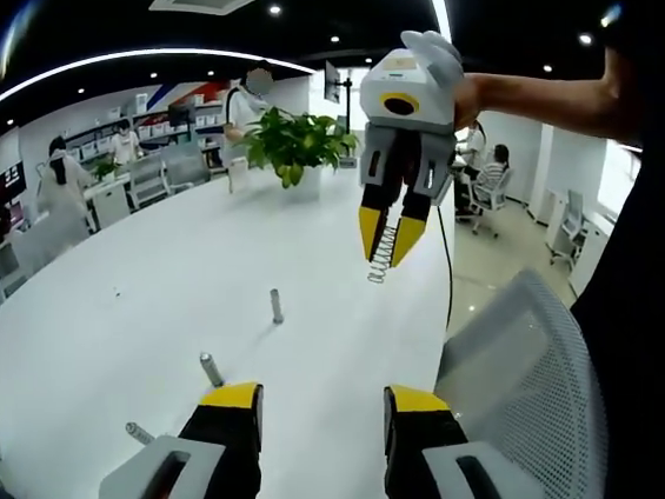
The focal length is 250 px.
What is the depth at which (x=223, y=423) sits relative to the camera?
6.1cm

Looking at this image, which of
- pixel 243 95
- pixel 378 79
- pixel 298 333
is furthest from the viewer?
pixel 243 95

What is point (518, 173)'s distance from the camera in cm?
399.4

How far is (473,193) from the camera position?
253.6 centimetres

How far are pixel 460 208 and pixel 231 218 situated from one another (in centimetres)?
322.5

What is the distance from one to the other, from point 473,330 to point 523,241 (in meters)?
3.290

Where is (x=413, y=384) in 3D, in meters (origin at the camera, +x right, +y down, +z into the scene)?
(0.102, 0.164, 0.263)

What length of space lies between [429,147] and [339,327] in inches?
10.46

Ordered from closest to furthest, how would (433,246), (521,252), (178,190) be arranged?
(433,246), (178,190), (521,252)

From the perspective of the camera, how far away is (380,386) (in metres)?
0.262

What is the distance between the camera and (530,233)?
2.907 metres

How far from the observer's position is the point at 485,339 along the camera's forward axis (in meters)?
0.263

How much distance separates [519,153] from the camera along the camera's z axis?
3802mm

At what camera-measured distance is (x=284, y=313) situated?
370 mm

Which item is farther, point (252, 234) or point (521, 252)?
point (521, 252)

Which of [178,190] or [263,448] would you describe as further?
[178,190]

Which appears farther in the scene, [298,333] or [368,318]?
[368,318]

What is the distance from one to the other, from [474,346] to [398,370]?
0.364ft

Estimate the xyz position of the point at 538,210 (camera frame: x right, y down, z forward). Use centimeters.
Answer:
(368.1, -81.8, 330.2)

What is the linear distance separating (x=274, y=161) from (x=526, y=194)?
5.524 metres

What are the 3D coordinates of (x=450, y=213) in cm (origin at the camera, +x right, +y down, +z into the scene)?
(43.0, -13.9, 83.7)

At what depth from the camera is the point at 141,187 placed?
7.133 feet

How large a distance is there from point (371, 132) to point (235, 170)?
841mm
